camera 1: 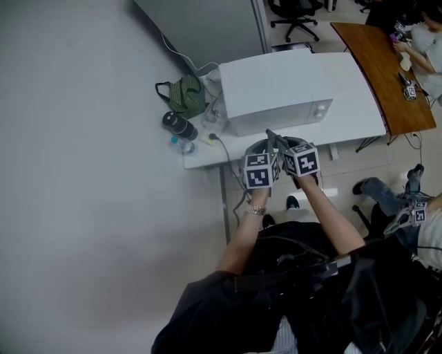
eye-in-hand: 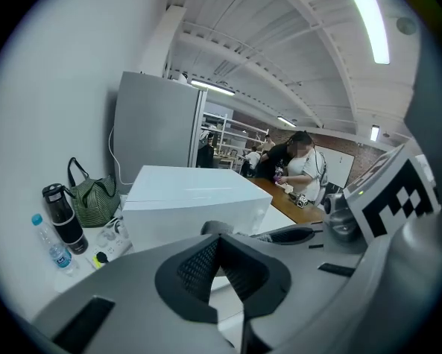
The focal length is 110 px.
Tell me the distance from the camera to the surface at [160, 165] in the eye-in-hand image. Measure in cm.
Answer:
69.7 cm
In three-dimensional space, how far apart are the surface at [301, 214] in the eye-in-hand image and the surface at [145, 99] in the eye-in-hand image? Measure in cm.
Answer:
142.1 cm
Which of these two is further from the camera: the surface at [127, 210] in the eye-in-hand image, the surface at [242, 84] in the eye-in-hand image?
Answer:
the surface at [242, 84] in the eye-in-hand image
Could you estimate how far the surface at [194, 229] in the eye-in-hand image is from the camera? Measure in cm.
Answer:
28.3 cm
